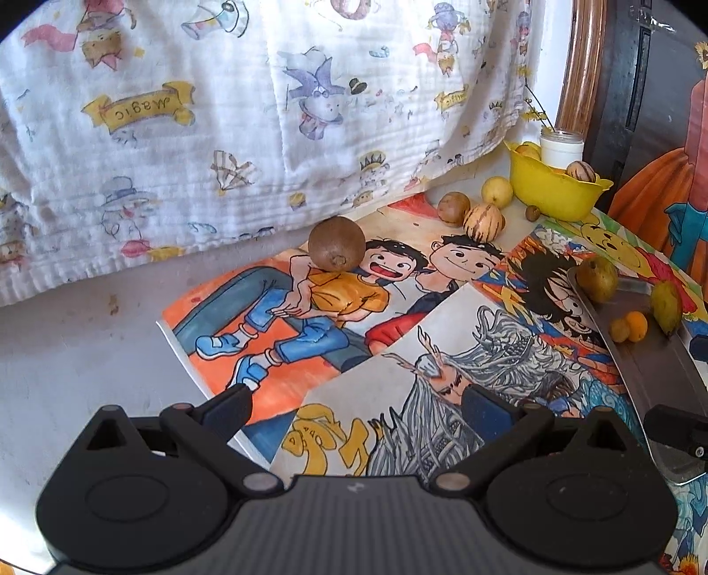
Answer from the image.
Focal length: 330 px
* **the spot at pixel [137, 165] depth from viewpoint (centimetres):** 15.8
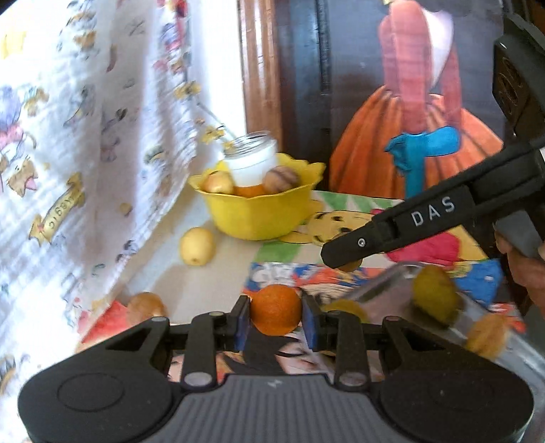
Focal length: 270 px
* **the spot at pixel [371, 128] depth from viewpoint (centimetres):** 67.6
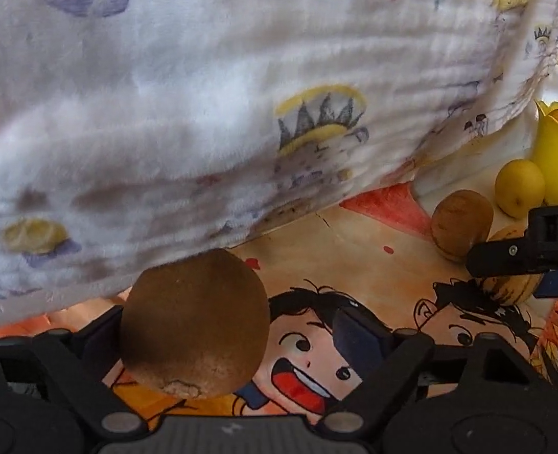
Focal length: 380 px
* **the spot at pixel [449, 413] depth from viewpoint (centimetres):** 6.2
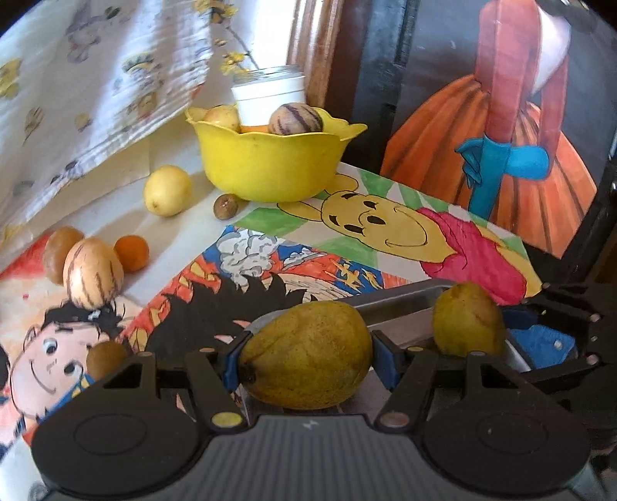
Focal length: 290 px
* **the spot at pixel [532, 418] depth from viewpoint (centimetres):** 4.7
